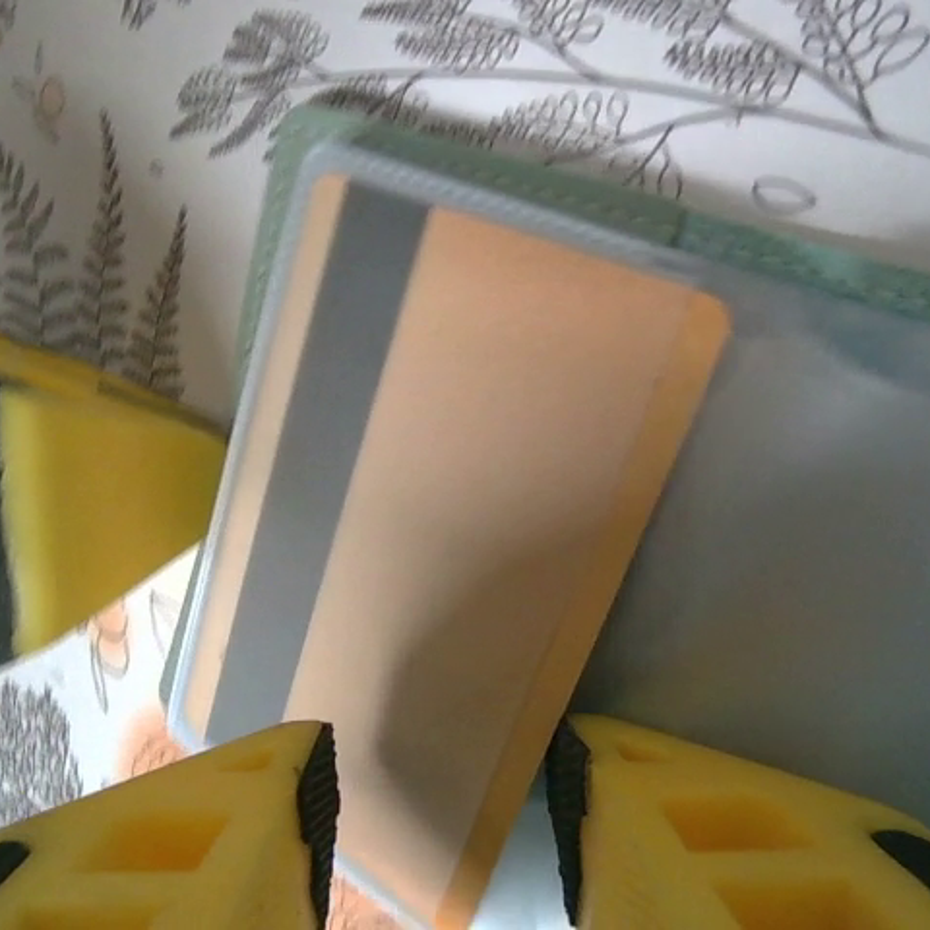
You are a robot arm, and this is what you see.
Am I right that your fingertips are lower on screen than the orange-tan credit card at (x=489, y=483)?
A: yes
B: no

A

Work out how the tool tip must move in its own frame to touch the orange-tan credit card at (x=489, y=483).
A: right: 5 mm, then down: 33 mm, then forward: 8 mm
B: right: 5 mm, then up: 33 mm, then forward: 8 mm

B

